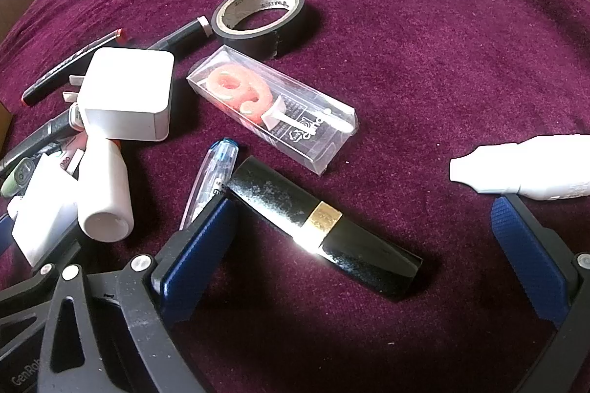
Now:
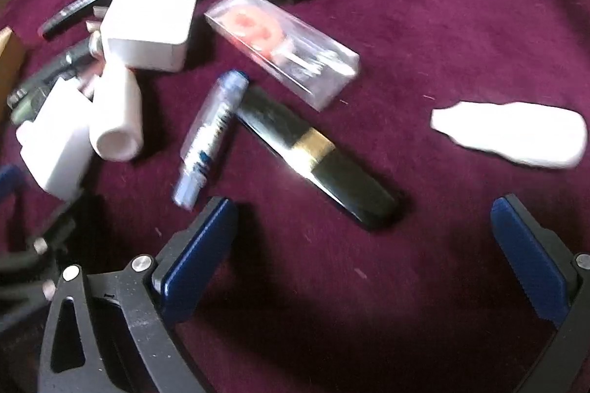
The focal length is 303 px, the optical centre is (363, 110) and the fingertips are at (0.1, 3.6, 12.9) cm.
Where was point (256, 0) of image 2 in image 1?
[238, 57]
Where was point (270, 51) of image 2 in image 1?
[259, 113]
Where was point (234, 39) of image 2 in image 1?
[220, 103]
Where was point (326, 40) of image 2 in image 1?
[317, 96]
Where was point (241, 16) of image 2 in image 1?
[224, 76]
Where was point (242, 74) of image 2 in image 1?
[231, 141]
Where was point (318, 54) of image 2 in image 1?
[311, 112]
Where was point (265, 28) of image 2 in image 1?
[250, 88]
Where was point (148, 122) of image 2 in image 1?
[137, 200]
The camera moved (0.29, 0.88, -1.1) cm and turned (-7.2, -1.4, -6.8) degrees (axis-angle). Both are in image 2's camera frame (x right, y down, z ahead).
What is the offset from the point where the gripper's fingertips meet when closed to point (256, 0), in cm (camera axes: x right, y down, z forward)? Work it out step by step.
Same point in image 1: (238, 57)
Lens distortion: too large to triangulate
Depth by eye ~ 15.4 cm
Right of the camera ~ -6.0 cm
Down from the camera ~ -6.2 cm
Offset = (right, down, depth) - fingertips = (-6.0, -6.2, 15.4) - (0.1, 3.6, 12.9) = (-6.1, -9.8, 2.5) cm
If I closed now, would that point be between the fingertips? no
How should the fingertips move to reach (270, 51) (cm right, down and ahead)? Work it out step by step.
Same point in image 1: (259, 113)
Lens distortion: too large to triangulate
Depth by eye ~ 14.1 cm
Right of the camera ~ -4.6 cm
Down from the camera ~ -2.9 cm
Offset = (right, down, depth) - fingertips = (-4.6, -2.9, 14.1) - (0.1, 3.6, 12.9) = (-4.7, -6.5, 1.2) cm
If I closed now, would that point be between the fingertips? no
